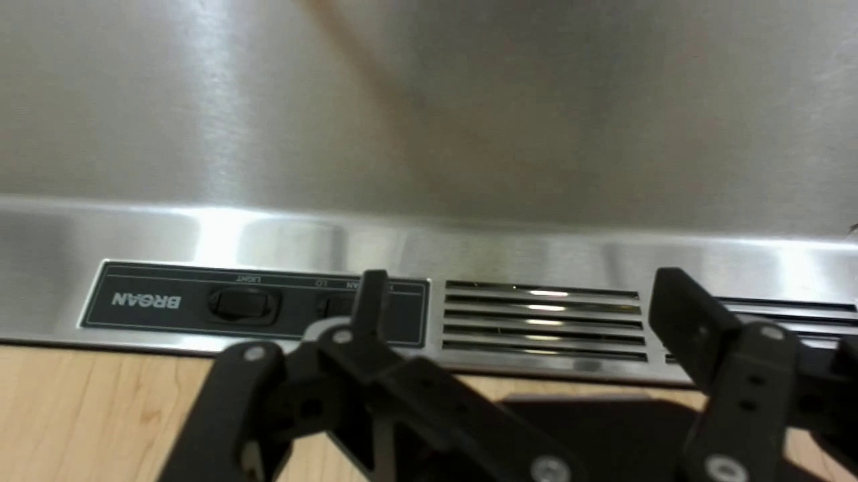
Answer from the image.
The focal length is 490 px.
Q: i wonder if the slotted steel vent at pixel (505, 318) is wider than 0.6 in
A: Yes.
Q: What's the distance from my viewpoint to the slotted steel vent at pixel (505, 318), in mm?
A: 203 mm.
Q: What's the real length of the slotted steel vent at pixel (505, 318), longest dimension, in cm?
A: 8.1 cm.
